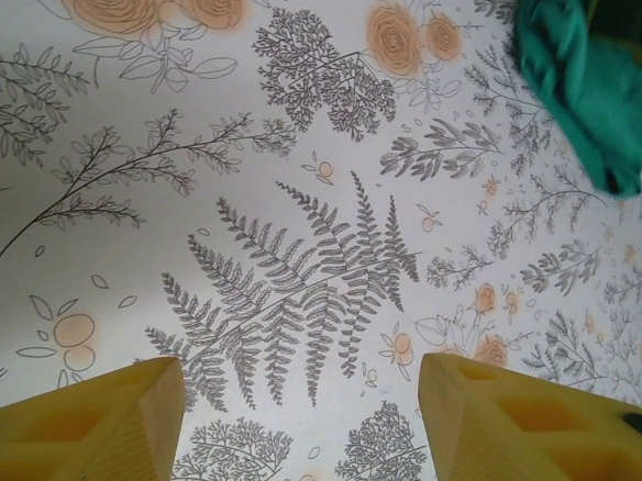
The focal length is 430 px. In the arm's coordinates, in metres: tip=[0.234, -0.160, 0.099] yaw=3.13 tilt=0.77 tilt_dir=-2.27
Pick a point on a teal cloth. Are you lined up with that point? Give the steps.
Teal cloth: at (587, 80)
Spot straight below the gripper: (185, 330)
Error right in the picture ~ 0.272 m
Error up in the picture ~ 0.151 m
Picture right, in the arm's axes = (cos(yaw), sin(yaw)) = (cos(3.13), sin(3.13)) = (-1.000, 0.012)
Picture up, in the arm's axes = (-sin(yaw), cos(yaw)) = (-0.012, -1.000)
Move = error right * picture right + error up * picture up = 0.272 * (-1.000, 0.012) + 0.151 * (-0.012, -1.000) = (-0.274, -0.148) m
Goal = tip + move = (0.234, -0.160) + (-0.274, -0.148) = (-0.040, -0.308) m
Distance to move = sqrt((-0.274)**2 + (-0.148)**2) = 0.311 m
Lined up (within 0.02 m)? 0.311 >= 0.02, so no
